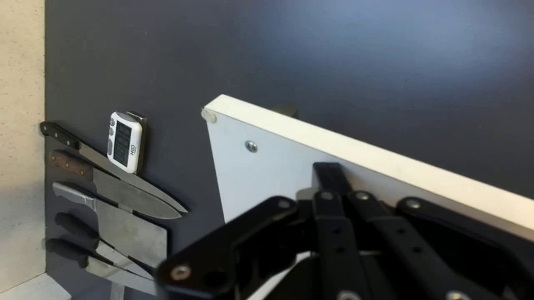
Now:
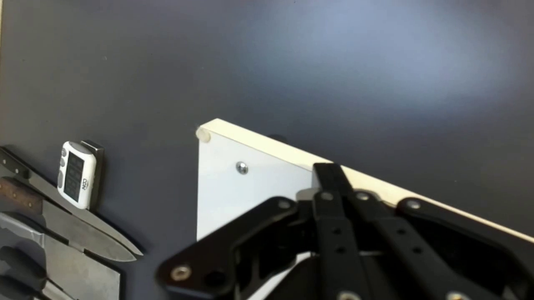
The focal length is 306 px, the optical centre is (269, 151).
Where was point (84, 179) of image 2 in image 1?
[132, 145]
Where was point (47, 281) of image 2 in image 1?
[100, 241]
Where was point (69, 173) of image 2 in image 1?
[118, 141]
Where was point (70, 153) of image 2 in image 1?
[118, 122]
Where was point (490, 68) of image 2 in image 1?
[515, 17]
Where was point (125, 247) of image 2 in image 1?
[171, 206]
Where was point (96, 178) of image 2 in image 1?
[141, 145]
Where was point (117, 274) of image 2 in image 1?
[164, 230]
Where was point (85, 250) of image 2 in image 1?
[133, 211]
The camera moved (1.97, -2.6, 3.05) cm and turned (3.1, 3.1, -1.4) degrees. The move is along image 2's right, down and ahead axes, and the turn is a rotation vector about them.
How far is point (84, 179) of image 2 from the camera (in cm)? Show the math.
Match in image 1: (132, 145)
Lens distortion: small
Without the rotation = (132, 145) rotated by (-3.1, -3.1, 1.4) degrees = (112, 158)
Shift in x = 112 - 84 = 28 px
Pixels from centre = 112 - 269 = -157 px
Depth = (focal length * move right - pixels from centre * move ahead) / shift = (306 * 1.97 - (-157) * 3.05) / 28 = (602.82 - (-478.85)) / 28 = 1081.67 / 28 = 38.6 cm
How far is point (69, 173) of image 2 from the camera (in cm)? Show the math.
Match in image 1: (118, 141)
Lens distortion: small
Without the rotation = (118, 141) rotated by (-3.1, -3.1, 1.4) degrees = (97, 154)
Shift in x = 97 - 69 = 28 px
Pixels from centre = 97 - 269 = -172 px
Depth = (focal length * move right - pixels from centre * move ahead) / shift = (306 * 1.97 - (-172) * 3.05) / 28 = (602.82 - (-524.6)) / 28 = 1127.42 / 28 = 40.3 cm
